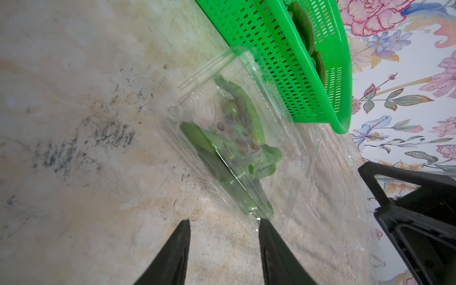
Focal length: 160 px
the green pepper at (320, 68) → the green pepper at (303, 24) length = 85 mm
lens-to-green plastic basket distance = 186 mm
